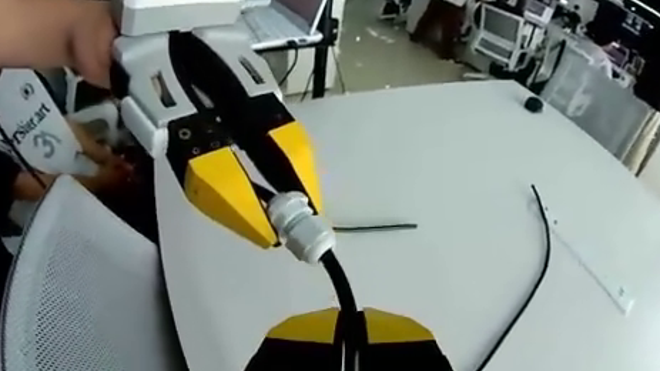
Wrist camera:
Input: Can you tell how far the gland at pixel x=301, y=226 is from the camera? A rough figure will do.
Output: 0.12 meters.
